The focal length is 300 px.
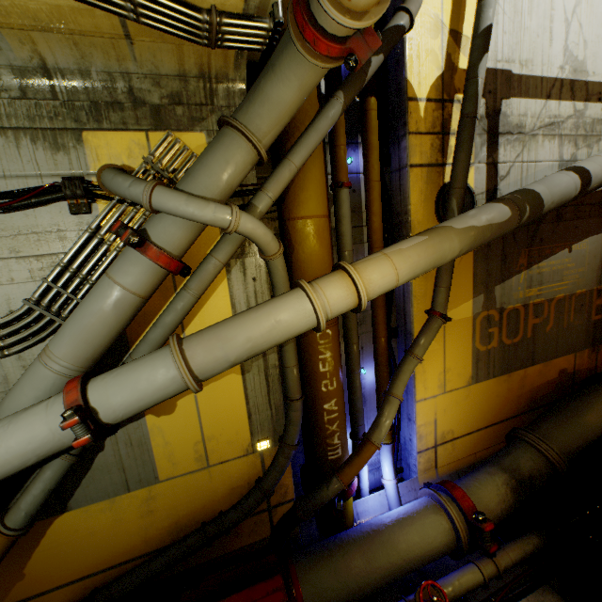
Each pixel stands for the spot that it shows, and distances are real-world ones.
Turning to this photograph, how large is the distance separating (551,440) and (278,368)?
486cm

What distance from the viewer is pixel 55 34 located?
280cm

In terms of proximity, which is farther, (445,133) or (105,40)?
(445,133)

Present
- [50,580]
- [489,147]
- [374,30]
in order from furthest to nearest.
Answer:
1. [489,147]
2. [50,580]
3. [374,30]

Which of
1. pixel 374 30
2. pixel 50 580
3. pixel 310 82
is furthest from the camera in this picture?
pixel 50 580

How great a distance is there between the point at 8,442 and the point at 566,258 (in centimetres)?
897

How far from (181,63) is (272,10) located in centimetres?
114

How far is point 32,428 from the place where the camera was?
2.55 meters

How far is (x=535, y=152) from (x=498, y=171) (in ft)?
3.14

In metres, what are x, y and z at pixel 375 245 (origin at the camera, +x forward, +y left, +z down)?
(4.77, -1.18, -0.87)

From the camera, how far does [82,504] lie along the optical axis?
390 centimetres

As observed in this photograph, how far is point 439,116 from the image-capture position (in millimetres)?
4719

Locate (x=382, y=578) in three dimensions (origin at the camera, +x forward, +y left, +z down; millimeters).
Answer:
(4082, -1103, 3770)

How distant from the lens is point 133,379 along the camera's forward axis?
2764 millimetres

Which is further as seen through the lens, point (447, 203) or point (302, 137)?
point (447, 203)

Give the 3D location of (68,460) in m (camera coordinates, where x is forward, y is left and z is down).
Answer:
(3.23, 2.50, 1.71)

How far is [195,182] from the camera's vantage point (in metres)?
3.09

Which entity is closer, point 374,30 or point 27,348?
point 374,30

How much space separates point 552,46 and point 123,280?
7.78 meters

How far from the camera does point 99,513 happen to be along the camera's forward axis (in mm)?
3982

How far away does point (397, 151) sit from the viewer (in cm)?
485

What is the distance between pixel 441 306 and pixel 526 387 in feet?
11.5

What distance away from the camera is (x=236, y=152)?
316 cm
